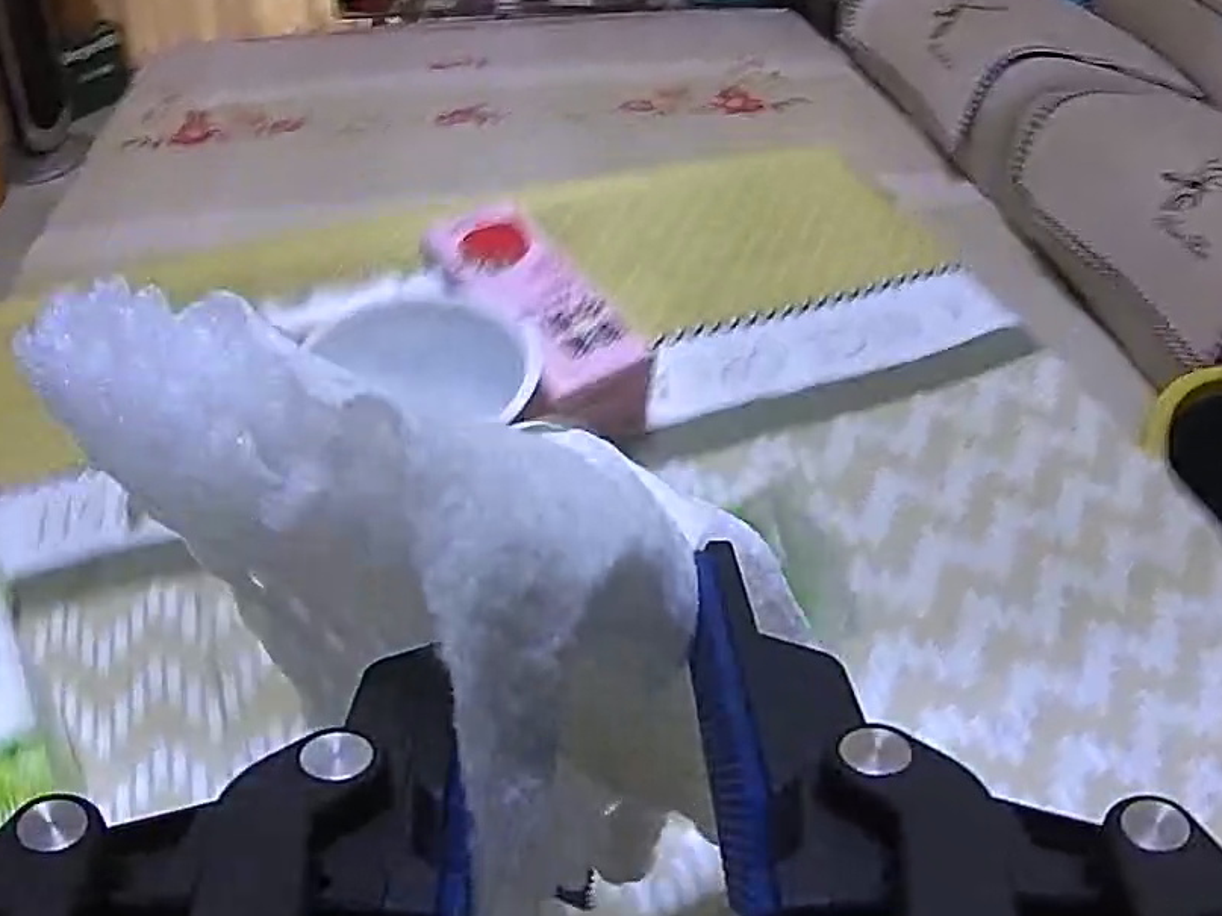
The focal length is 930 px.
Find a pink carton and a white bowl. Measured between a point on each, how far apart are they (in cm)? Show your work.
Pink carton: at (500, 262), depth ≈ 38.4 cm
White bowl: at (448, 358), depth ≈ 35.1 cm
Difference in the image plane ≈ 4.3 cm
Depth difference = 38.4 - 35.1 = 3.3 cm
Total distance = sqrt(difference in the image plane^2 + depth difference^2) = sqrt(4.3^2 + 3.3^2) = 5.4 cm
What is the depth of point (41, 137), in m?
2.08
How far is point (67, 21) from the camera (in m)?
2.23
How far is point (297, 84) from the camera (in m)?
2.05
